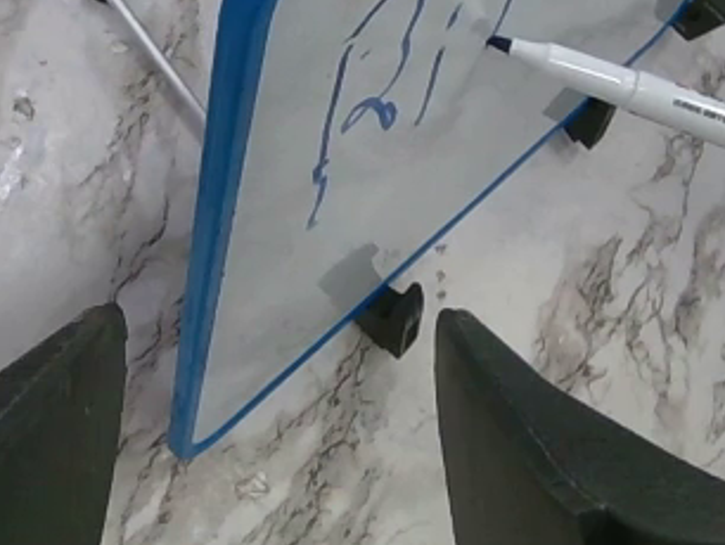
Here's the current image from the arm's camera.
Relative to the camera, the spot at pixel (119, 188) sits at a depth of 30.4 cm.
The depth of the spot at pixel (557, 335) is 39.5 cm.
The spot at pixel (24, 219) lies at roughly 28.6 cm from the camera.
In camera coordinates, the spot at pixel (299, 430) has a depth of 32.4 cm.
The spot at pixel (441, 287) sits 36.7 cm from the camera.
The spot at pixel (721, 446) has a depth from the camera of 43.4 cm.
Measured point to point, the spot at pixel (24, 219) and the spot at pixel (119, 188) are 3.3 cm apart.
